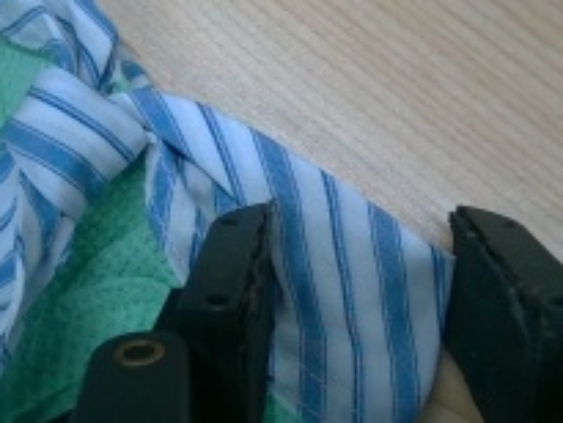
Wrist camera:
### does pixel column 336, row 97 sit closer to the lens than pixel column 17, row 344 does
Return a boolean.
False

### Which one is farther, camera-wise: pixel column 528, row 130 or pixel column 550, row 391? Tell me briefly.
That would be pixel column 528, row 130.

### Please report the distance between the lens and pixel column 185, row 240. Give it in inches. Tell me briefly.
Roughly 3.8 inches from the viewpoint.

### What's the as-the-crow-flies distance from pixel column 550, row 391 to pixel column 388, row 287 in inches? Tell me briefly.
About 1.2 inches.

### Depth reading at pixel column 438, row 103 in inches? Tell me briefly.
Looks like 4.6 inches.

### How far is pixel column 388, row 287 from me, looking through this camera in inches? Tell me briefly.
It's 3.6 inches away.

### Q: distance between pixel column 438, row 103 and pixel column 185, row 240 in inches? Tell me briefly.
Best guess: 2.3 inches.

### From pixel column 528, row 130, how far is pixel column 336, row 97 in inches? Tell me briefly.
I'd say 1.5 inches.

